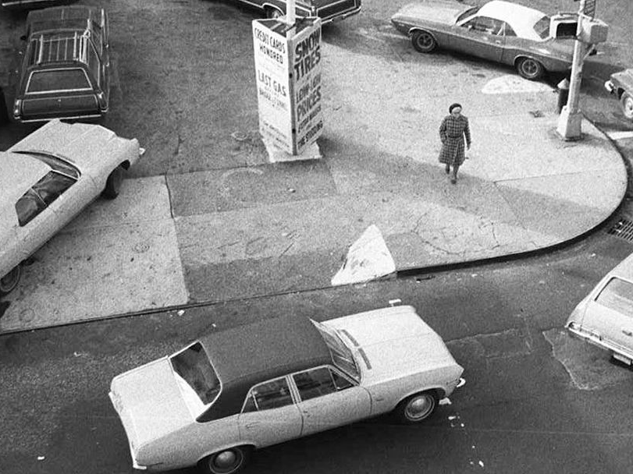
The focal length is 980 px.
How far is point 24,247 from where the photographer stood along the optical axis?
575 inches

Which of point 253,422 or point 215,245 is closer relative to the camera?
point 253,422

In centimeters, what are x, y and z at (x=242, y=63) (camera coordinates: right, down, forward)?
(-159, -376, 2146)

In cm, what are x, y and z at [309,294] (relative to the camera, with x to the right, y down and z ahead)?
(-9, 87, 1471)

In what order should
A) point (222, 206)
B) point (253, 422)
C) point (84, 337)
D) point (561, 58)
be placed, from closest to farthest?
point (253, 422) → point (84, 337) → point (222, 206) → point (561, 58)

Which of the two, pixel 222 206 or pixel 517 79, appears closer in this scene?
pixel 222 206

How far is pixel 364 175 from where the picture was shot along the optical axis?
17487 mm

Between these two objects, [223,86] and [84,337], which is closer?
[84,337]

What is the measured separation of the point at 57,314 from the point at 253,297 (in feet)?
9.25

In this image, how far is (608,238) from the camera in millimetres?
16095

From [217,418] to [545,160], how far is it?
941 centimetres

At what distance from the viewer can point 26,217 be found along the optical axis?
14.6m

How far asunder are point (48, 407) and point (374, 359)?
13.9ft

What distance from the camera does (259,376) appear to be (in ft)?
36.6

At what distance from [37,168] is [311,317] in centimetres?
484

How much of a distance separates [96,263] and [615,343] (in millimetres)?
7883

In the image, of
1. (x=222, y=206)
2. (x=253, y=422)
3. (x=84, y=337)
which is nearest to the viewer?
(x=253, y=422)

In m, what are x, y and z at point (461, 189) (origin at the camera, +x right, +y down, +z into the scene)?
(2.57, -0.83, 17.11)

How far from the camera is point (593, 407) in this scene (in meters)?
12.5

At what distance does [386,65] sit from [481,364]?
984cm

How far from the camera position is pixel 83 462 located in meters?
11.8

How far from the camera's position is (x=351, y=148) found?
18.3 metres

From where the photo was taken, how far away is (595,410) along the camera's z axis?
12467 millimetres
